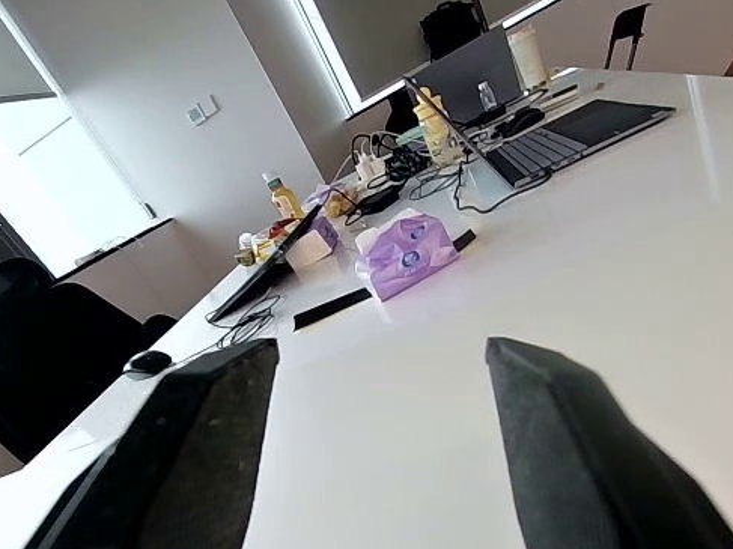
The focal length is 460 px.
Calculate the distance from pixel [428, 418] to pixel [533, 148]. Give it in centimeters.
About 67 cm.
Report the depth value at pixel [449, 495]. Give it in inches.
About 10 in.
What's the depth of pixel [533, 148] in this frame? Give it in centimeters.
About 85 cm.
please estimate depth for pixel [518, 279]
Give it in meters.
About 0.46 m.
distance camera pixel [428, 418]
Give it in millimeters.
About 332 mm.
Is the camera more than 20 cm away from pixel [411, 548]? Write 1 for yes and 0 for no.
1
